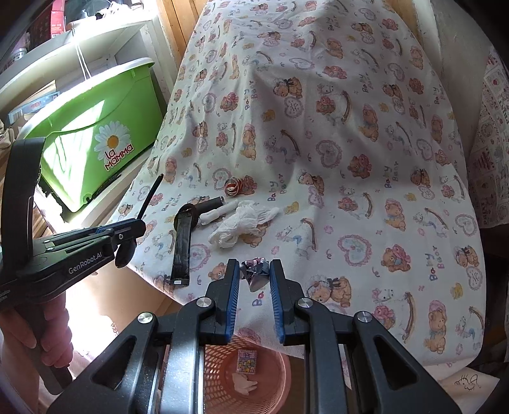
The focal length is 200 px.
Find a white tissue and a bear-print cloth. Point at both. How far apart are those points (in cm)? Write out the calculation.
White tissue: at (248, 214), depth ≈ 20.4 cm
Bear-print cloth: at (324, 107), depth ≈ 20.0 cm
Gap across the image ≈ 15.9 cm
Depth gap = 20.4 − 20.0 = 0.4 cm
Total distance = √(gap across the image² + depth gap²) = √(15.9² + 0.4²) = 15.9 cm
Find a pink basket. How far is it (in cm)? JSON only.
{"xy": [273, 375], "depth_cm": 38.2}
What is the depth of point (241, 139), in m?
0.251
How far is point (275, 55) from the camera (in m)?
0.202
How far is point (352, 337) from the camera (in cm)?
6.1
